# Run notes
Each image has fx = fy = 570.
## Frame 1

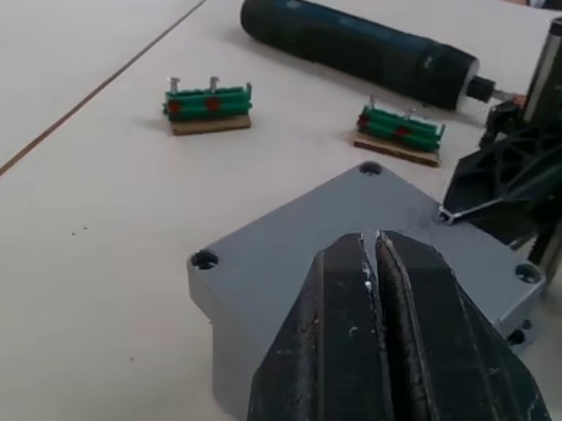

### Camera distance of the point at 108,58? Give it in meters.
Maybe 0.360 meters.

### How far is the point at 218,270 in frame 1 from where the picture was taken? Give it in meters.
Around 0.155 meters.

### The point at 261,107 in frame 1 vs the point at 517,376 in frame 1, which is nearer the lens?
The point at 517,376 in frame 1 is closest.

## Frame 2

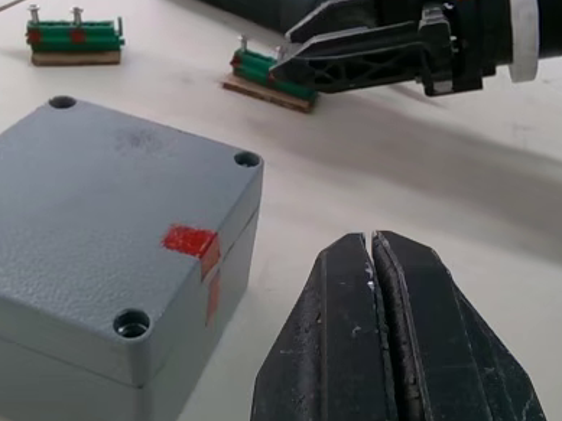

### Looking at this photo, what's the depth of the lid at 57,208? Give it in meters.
Maybe 0.146 meters.

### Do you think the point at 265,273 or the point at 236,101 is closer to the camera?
The point at 265,273 sits closer.

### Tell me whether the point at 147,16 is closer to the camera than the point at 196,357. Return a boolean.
False

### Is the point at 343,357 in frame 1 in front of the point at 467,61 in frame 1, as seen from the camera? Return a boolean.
True

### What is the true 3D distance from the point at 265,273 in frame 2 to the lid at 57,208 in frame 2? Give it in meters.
0.087 meters or so.

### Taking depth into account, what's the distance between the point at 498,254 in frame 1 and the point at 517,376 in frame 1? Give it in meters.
~0.104 meters

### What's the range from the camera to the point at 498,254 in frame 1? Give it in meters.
Maybe 0.160 meters.

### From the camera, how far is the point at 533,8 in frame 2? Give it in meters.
The point at 533,8 in frame 2 sits about 0.236 meters away.

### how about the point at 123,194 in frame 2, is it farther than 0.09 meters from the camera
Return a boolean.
True

